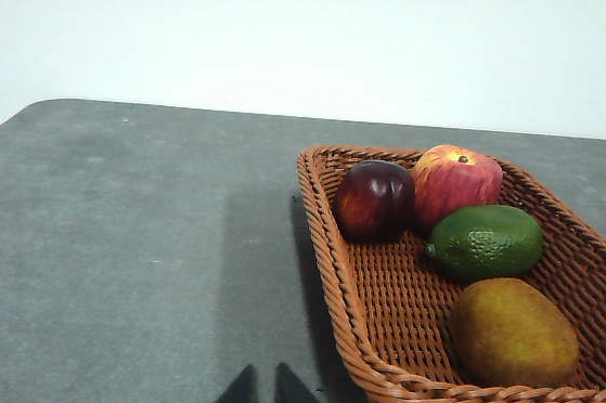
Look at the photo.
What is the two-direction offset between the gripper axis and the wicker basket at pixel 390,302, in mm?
To center the wicker basket at pixel 390,302 on the tool axis, the gripper moves 83 mm to the right and 72 mm down.
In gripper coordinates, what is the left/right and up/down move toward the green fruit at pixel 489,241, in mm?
Aligning the claw with the green fruit at pixel 489,241 in the tool frame takes 147 mm to the right and 32 mm down.
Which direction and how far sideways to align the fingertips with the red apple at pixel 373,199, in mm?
In the left-right direction, the red apple at pixel 373,199 is displaced from the claw by 78 mm to the right.
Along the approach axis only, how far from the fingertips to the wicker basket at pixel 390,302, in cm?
The axial distance from the jaws to the wicker basket at pixel 390,302 is 19.7 cm.
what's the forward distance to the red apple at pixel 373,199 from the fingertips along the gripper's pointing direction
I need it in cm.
Along the gripper's pointing direction, the red apple at pixel 373,199 lies ahead of the fingertips by 25.4 cm.
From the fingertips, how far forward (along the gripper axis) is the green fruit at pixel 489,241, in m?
The approach depth from the fingertips to the green fruit at pixel 489,241 is about 0.209 m.
